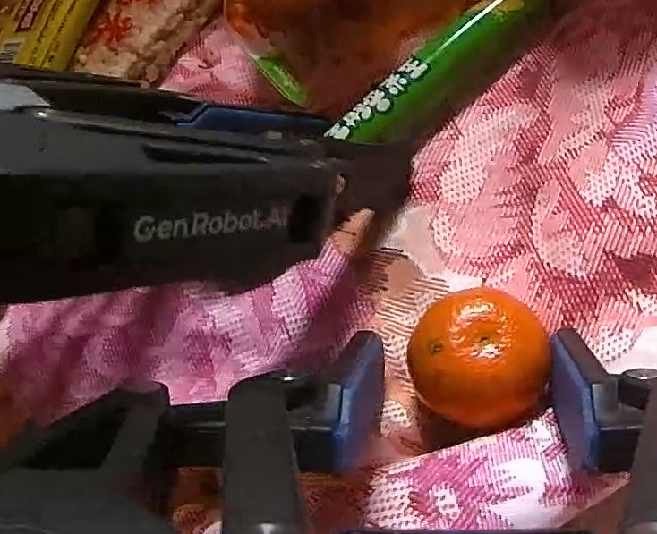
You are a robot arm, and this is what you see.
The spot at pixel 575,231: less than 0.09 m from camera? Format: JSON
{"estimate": false}
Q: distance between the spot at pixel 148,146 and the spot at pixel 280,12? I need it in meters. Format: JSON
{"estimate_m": 0.114}
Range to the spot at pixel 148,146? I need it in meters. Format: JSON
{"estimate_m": 0.113}
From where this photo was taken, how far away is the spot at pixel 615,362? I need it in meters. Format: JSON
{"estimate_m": 0.144}
